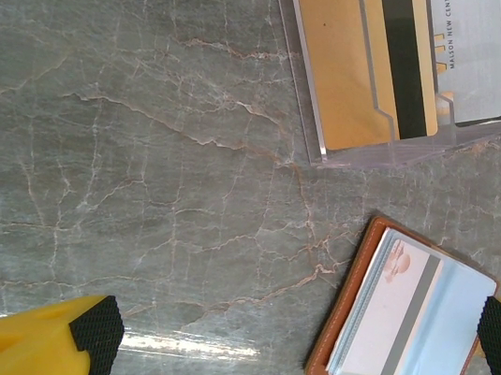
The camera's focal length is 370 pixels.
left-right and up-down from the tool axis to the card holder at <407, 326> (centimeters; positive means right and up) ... (7.1, -12.2)
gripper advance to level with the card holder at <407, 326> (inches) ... 4.2
